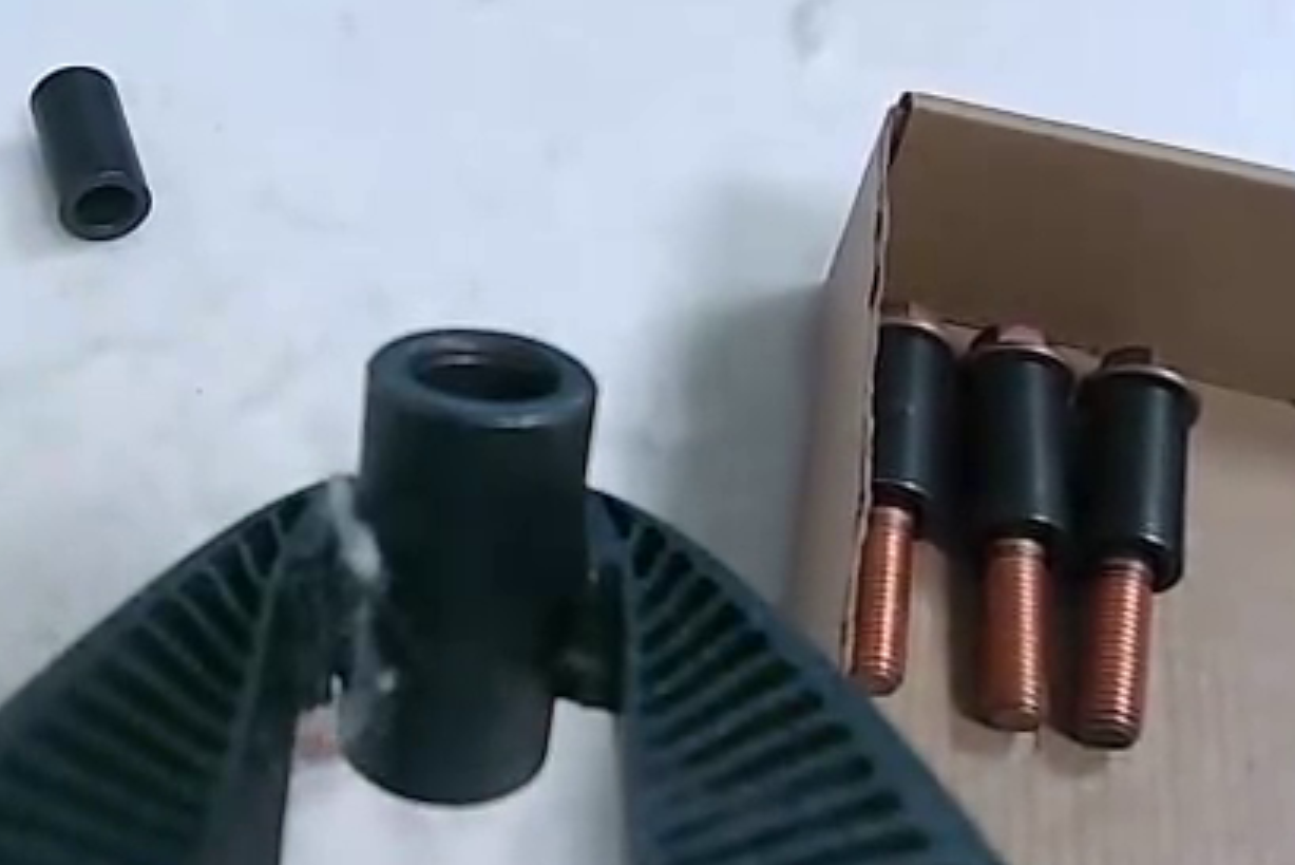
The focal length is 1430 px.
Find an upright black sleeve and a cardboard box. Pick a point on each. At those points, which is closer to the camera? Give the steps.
Upright black sleeve: at (479, 451), depth ≈ 11.9 cm
Cardboard box: at (1293, 771), depth ≈ 22.7 cm
Compare the depths: 11.9 < 22.7
Answer: upright black sleeve
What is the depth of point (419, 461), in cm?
12.1
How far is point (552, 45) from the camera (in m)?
0.33
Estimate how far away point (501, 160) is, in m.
0.31
